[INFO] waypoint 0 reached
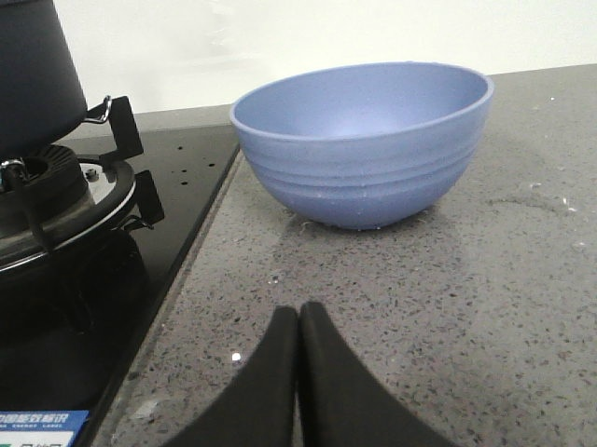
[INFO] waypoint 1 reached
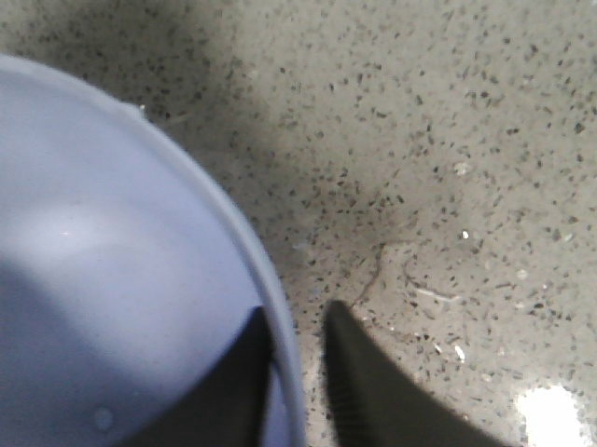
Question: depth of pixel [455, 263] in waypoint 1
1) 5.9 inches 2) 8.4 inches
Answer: 1)

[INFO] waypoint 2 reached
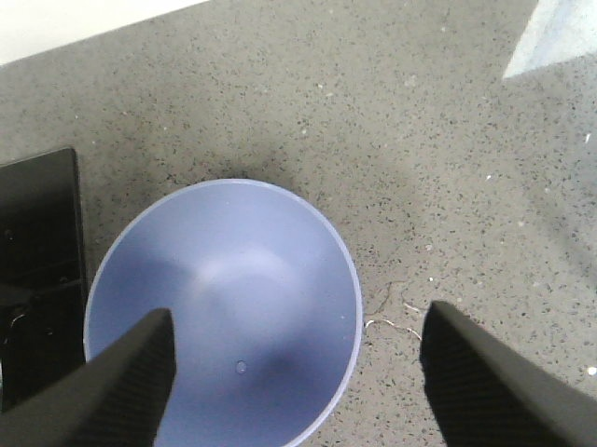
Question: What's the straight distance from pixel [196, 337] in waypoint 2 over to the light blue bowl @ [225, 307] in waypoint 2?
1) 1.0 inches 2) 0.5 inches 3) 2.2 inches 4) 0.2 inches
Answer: 1)

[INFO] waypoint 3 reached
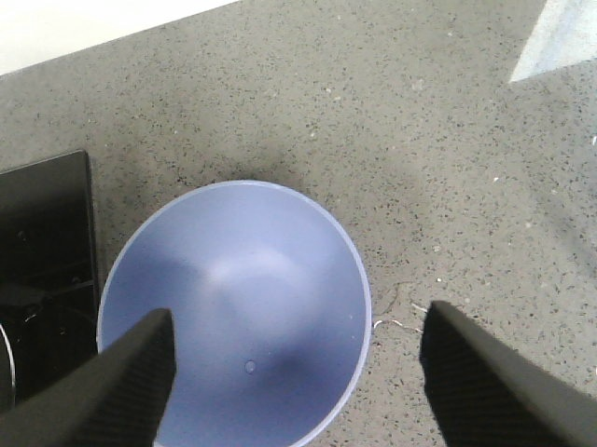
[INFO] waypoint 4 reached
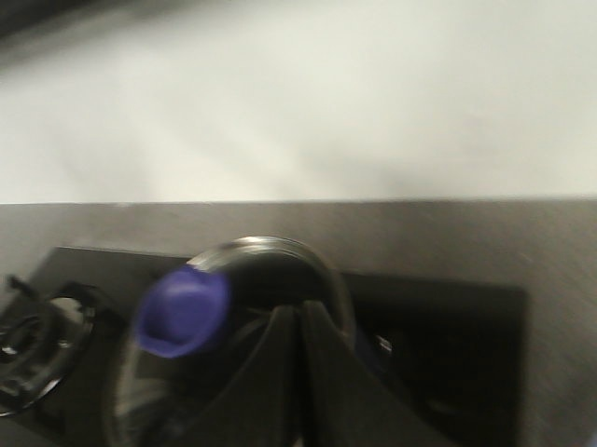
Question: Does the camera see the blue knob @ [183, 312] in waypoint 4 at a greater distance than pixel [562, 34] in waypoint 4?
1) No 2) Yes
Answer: 1)

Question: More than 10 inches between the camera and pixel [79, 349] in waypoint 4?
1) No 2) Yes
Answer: 2)

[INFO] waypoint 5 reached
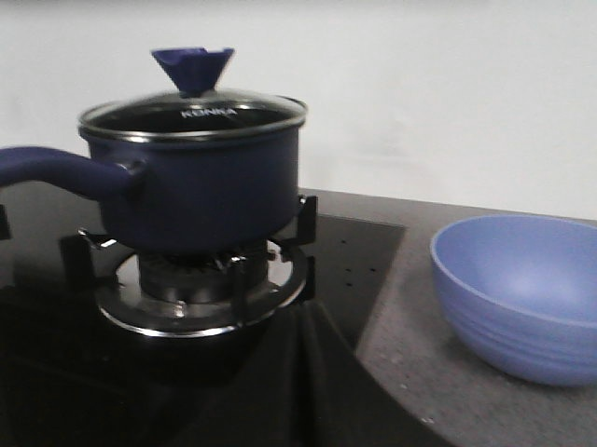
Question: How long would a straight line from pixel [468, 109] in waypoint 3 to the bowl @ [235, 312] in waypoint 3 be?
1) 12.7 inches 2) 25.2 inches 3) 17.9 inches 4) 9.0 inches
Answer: 4)

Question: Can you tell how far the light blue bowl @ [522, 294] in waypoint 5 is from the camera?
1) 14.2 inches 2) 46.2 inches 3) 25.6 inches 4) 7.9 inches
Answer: 1)

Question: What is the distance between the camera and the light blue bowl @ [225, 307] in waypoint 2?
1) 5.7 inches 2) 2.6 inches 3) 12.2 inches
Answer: 3)

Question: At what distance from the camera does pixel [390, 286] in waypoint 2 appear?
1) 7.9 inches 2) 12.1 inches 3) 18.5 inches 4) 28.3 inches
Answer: 2)

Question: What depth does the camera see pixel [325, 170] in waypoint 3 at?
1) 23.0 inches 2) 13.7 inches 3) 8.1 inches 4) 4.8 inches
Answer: 2)

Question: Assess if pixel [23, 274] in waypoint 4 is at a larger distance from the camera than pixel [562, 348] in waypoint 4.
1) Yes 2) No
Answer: 1)

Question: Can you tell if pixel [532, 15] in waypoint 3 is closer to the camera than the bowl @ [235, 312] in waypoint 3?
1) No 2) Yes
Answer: 1)

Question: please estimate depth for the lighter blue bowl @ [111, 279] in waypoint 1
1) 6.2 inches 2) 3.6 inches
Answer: 1)

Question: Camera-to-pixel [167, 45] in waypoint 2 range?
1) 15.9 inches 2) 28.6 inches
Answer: 1)

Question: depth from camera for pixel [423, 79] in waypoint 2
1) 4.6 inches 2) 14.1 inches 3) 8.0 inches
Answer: 2)

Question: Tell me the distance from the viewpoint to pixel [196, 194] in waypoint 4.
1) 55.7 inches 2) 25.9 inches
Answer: 2)

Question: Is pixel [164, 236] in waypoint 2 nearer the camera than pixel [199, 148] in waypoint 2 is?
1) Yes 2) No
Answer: 1)

